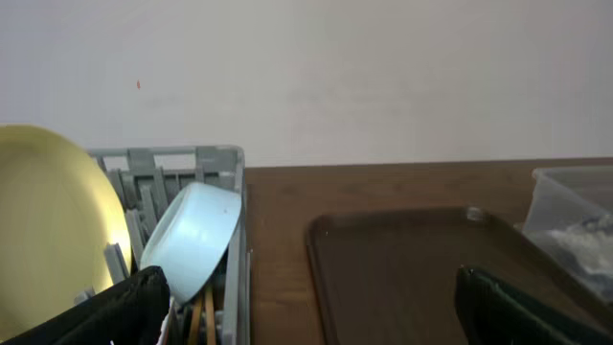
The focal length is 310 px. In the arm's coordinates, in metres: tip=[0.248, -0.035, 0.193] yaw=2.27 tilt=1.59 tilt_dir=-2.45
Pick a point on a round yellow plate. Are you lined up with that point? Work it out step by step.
Round yellow plate: pixel (62, 219)
Spot straight below the gripper: below the image
Offset right in the image ≈ -0.228 m
Offset up in the image ≈ 0.175 m
Image right, in the arm's axes = (cos(yaw), sin(yaw)) = (cos(2.27), sin(2.27)) = (-0.644, 0.765)
Image up, in the arm's axes = (-sin(yaw), cos(yaw)) = (-0.765, -0.644)
Move = offset right × image right + offset up × image up = -0.228 × (-0.644, 0.765) + 0.175 × (-0.765, -0.644) = (0.013, -0.287) m
New position = tip + move = (0.248, -0.035) + (0.013, -0.287) = (0.261, -0.322) m
Distance to move = √(0.013² + (-0.287)²) = 0.287 m
Lined up (within 0.02 m)? 0.287 ≥ 0.02, so no
